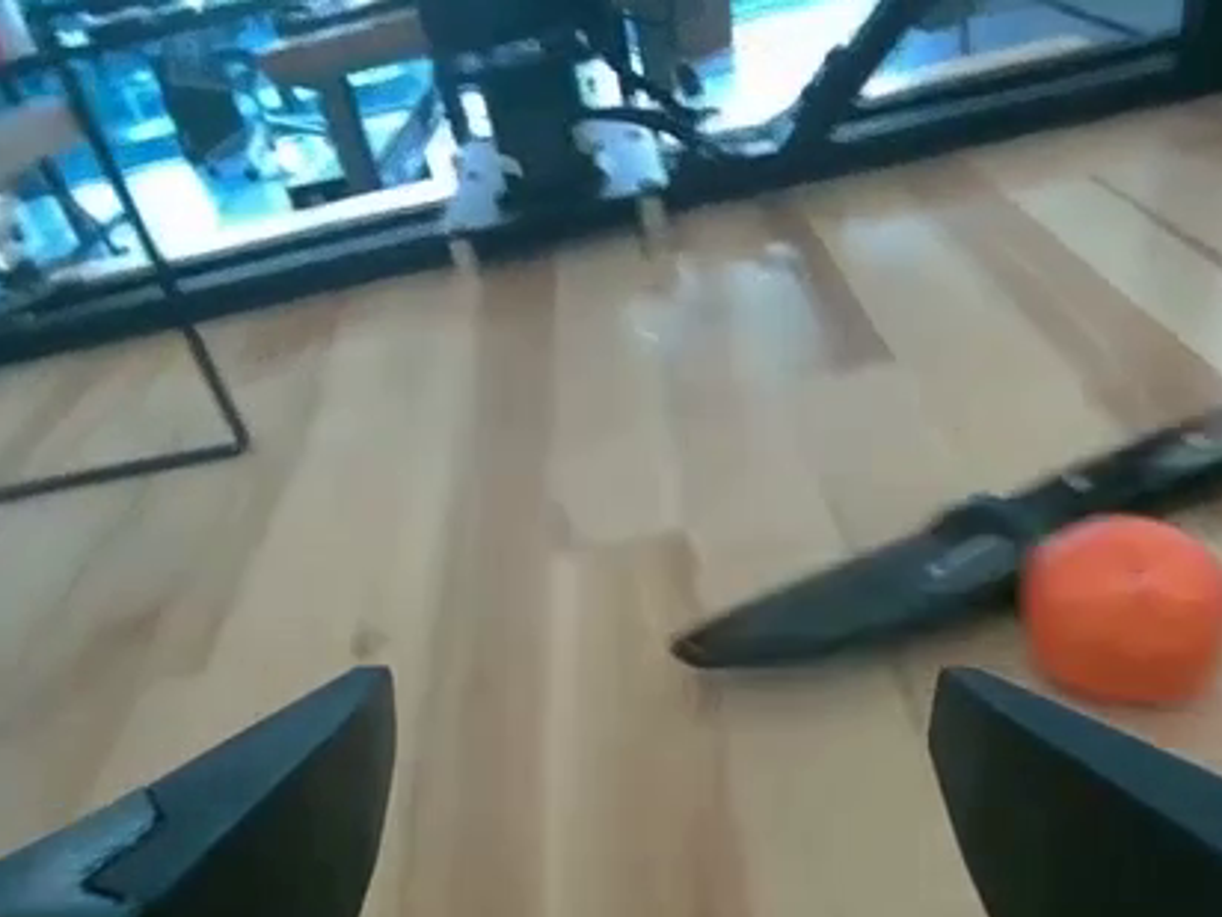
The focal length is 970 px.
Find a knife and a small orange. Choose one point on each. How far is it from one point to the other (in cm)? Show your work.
Knife: pixel (926, 580), depth ≈ 24.0 cm
Small orange: pixel (1125, 580), depth ≈ 20.3 cm
Gap across the image ≈ 3.0 cm
Depth gap = 24.0 - 20.3 = 3.7 cm
Total distance = sqrt(gap across the image^2 + depth gap^2) = sqrt(3.0^2 + 3.7^2) = 4.8 cm
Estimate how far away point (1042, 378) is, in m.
0.33
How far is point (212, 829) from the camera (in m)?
0.07
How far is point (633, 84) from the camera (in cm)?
52.7
